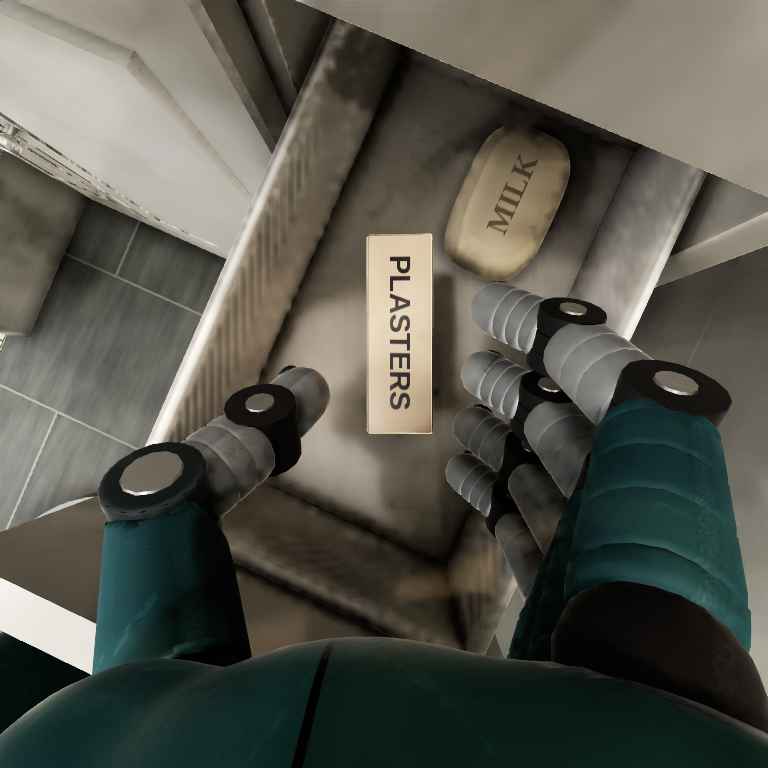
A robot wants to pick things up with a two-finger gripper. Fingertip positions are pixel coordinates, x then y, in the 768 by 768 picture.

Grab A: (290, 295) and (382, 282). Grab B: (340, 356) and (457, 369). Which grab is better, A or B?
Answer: B

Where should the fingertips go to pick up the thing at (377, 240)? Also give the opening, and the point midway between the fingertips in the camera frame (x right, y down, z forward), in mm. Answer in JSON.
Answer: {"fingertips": [[347, 341], [451, 341]], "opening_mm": 46, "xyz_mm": [7, -19, 184]}

